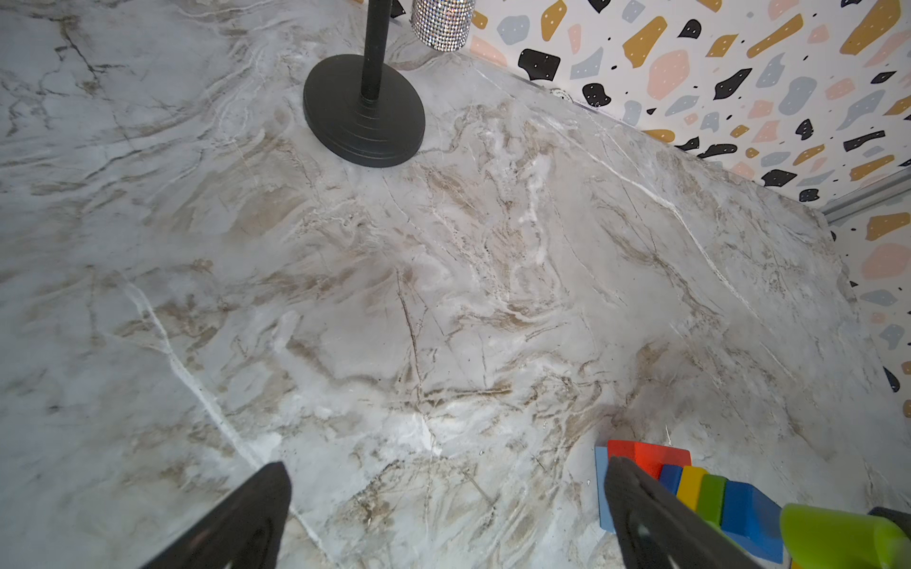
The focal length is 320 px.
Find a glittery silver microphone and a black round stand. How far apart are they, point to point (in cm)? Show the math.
Glittery silver microphone: pixel (438, 26), depth ≈ 20.9 cm
Black round stand: pixel (362, 103), depth ≈ 29.8 cm
Difference across the image ≈ 7.4 cm
Depth difference = 29.8 - 20.9 = 8.9 cm
Total distance = sqrt(difference across the image^2 + depth difference^2) = sqrt(7.4^2 + 8.9^2) = 11.6 cm
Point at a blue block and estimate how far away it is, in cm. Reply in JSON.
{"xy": [599, 449], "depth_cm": 28.5}
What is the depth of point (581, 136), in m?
0.43
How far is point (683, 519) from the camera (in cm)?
6.8
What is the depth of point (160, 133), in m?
0.25
